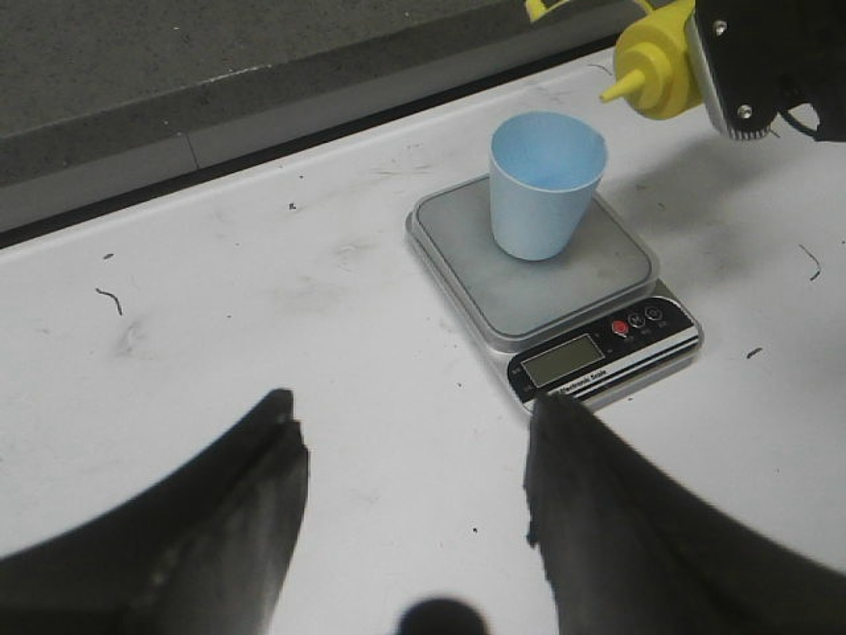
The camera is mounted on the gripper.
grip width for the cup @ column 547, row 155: 2.6 inches
